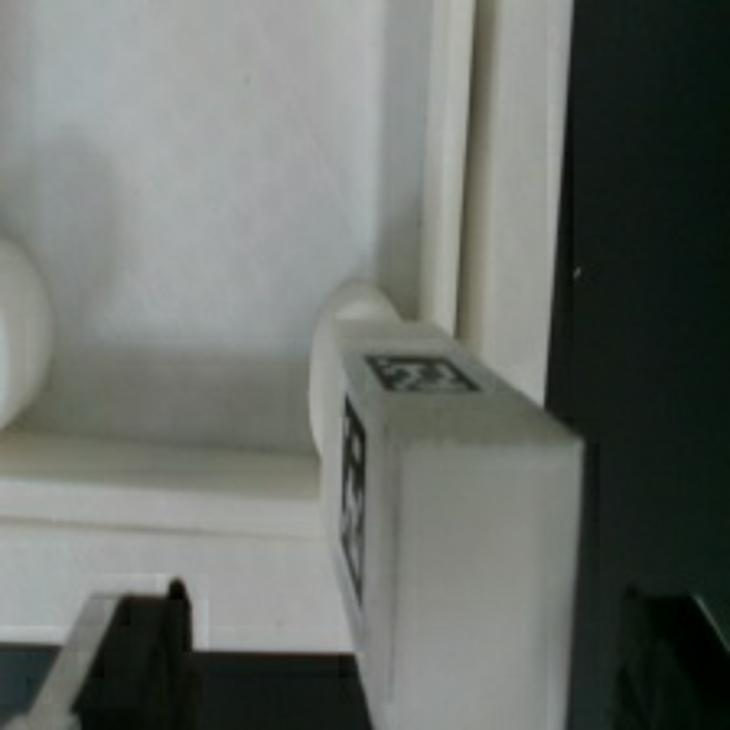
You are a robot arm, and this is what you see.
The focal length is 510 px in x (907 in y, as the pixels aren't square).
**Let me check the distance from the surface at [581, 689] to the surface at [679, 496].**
5.6 cm

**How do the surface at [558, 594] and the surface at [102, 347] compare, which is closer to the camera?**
The surface at [558, 594]

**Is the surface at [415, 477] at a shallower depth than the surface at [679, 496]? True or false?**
True

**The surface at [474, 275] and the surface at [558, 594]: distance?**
8.0 cm

